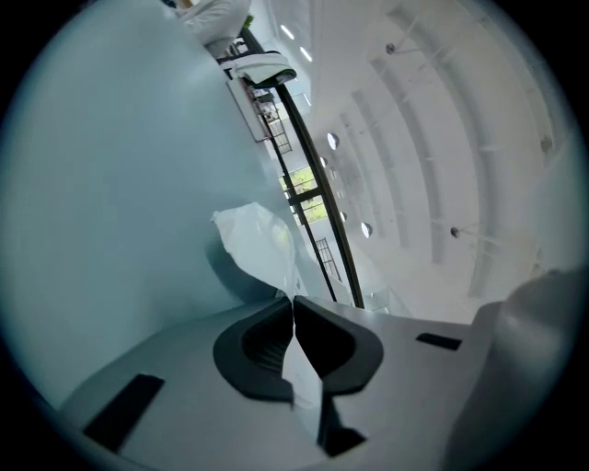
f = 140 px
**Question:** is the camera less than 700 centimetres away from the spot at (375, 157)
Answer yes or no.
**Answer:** yes

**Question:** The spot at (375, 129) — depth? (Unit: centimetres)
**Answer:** Close to 325.9 centimetres.

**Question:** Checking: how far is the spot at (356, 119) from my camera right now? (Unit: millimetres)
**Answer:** Estimated at 3688 millimetres.

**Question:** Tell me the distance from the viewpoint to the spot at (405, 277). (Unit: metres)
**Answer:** The camera is 3.316 metres from the spot at (405, 277).

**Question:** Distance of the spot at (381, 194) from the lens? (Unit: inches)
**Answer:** I'd estimate 177.7 inches.

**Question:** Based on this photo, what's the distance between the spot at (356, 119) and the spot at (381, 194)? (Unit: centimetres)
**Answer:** 281.9 centimetres

